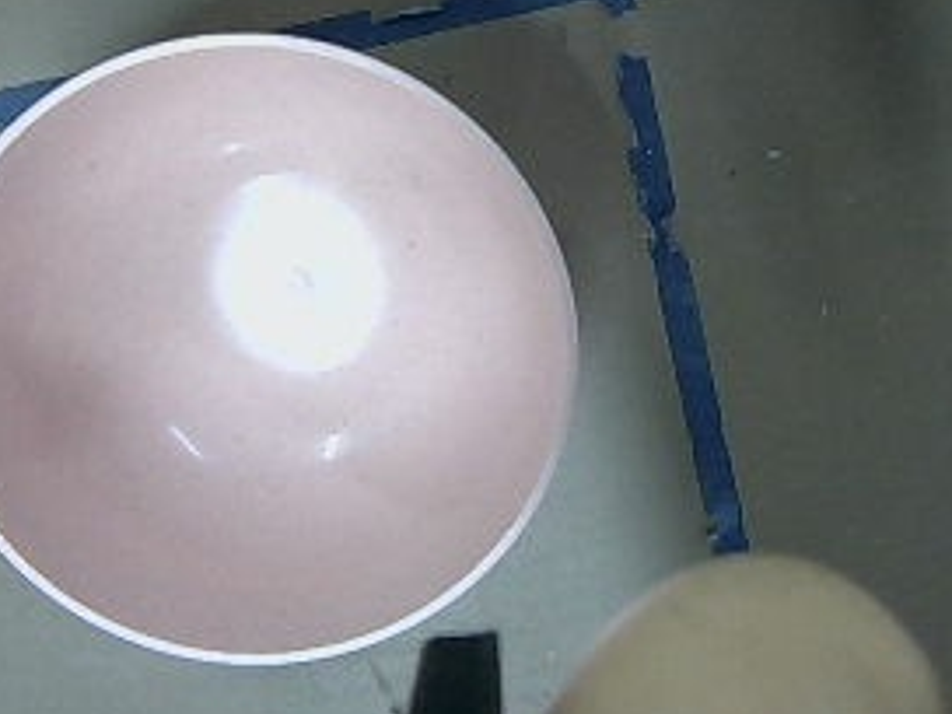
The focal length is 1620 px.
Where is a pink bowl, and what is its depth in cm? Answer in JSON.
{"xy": [250, 337], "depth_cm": 42.7}
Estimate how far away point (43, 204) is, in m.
0.39
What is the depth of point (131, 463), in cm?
41.3
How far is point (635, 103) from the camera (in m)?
0.43
